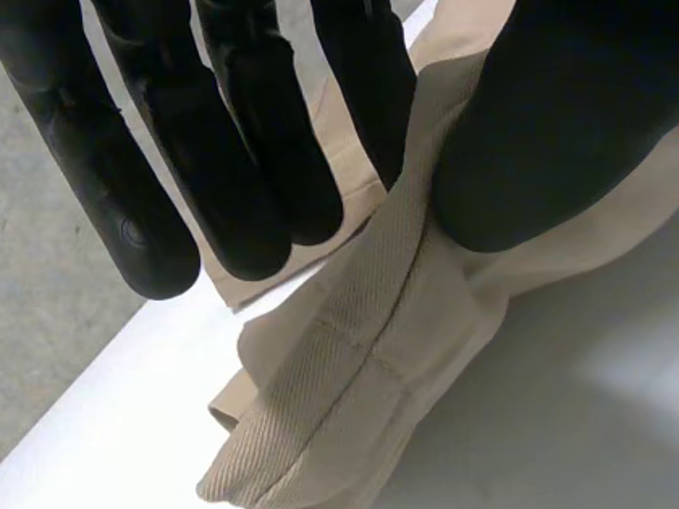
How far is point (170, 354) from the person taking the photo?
19.53 inches

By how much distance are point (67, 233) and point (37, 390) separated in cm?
16.3

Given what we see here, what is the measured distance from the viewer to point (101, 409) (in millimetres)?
517

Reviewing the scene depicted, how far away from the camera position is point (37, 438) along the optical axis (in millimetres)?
587

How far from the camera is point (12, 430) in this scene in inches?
24.54

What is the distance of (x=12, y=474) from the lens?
0.566 meters

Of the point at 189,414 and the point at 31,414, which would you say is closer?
the point at 189,414

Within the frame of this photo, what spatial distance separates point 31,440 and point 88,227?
0.215m

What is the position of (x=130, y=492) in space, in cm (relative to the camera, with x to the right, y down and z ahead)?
(-12.6, 14.3, 37.2)

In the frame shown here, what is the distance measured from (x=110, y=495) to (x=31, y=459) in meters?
0.217

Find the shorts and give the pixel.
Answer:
(345,380)

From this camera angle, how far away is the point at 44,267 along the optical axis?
61.4 centimetres

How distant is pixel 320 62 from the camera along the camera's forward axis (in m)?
0.693

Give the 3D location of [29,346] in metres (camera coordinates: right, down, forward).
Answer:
(-0.308, 0.092, 0.619)

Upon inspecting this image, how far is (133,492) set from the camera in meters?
0.368

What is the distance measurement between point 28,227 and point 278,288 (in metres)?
0.305
